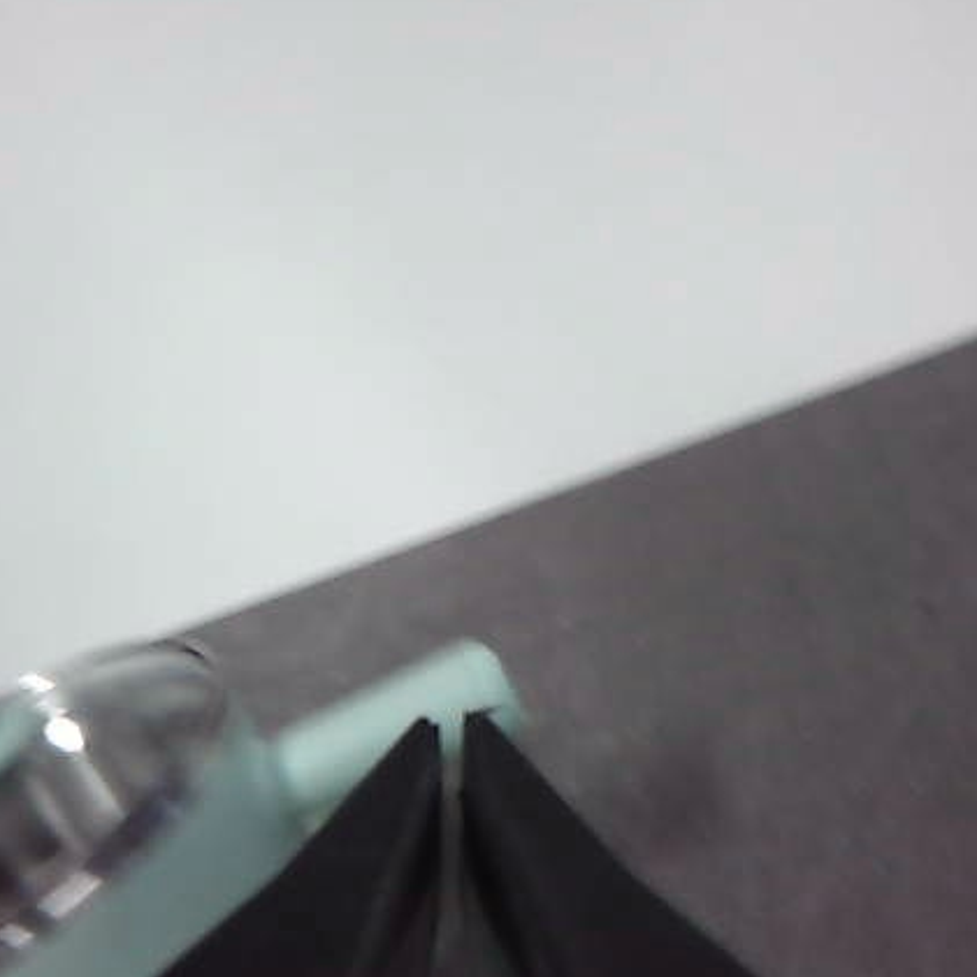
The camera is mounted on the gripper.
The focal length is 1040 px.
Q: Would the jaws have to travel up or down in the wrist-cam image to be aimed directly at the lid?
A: down
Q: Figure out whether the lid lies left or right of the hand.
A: left
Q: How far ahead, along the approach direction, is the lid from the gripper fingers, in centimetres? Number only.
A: 15.5
